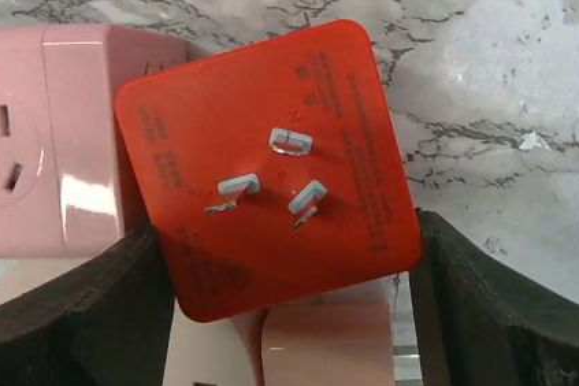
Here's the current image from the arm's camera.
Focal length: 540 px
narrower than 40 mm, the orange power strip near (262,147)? no
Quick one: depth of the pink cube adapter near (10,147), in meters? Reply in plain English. The distance from the camera to the pink cube adapter near (10,147) is 0.132 m.
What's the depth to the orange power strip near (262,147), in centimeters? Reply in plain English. The depth of the orange power strip near (262,147) is 12.0 cm.
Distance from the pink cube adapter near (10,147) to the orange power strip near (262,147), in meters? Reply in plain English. A string stretched from the orange power strip near (262,147) to the pink cube adapter near (10,147) would measure 0.065 m.
